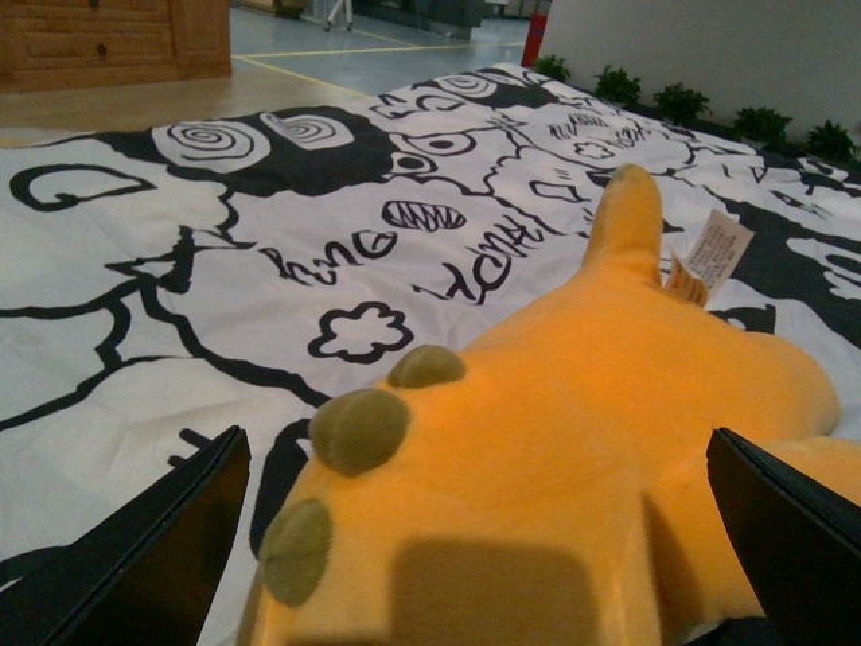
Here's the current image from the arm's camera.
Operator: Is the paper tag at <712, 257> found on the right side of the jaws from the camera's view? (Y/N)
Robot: Y
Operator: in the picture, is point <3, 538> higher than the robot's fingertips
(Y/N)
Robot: N
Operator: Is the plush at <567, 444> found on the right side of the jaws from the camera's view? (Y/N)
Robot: Y
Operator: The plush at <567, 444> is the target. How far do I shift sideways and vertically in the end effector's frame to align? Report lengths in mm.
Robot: right 26 millimeters; down 22 millimeters
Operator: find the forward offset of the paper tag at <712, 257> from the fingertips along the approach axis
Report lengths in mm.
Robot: approximately 136 millimeters
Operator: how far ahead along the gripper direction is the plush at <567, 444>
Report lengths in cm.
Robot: approximately 2.6 centimeters
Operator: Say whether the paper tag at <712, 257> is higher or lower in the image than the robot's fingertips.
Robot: higher
